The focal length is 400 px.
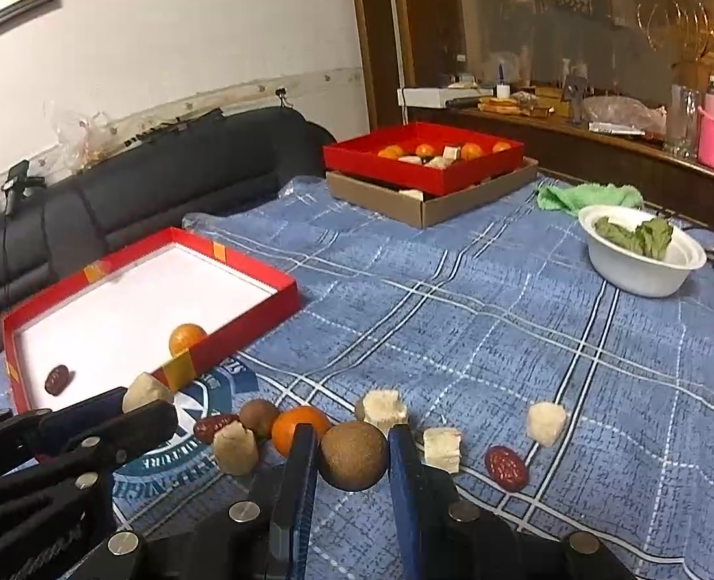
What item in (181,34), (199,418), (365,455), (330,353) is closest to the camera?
(365,455)

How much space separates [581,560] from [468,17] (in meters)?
1.496

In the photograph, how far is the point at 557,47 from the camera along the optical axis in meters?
0.875

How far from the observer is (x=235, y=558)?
5.7cm

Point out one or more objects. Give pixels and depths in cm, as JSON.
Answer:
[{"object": "brown round fruit", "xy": [352, 454], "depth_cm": 10.5}, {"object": "red date", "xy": [507, 467], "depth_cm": 18.1}]

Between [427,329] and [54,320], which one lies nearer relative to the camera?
[427,329]

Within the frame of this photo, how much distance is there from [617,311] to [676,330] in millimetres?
63

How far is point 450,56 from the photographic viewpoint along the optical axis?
119.7cm

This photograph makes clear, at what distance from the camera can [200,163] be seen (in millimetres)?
1218

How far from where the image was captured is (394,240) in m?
0.448

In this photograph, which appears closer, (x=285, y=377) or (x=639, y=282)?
(x=285, y=377)

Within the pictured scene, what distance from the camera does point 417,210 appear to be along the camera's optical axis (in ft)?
1.576

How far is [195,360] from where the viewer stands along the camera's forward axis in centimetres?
28.3

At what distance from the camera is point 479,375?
0.263 meters

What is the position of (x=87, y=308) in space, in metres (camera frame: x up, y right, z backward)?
(-0.012, -0.308, -0.384)

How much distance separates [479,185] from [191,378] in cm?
44.0

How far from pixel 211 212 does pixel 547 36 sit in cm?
117.8

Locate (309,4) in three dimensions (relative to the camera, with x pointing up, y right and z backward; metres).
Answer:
(1.228, -0.188, -1.371)
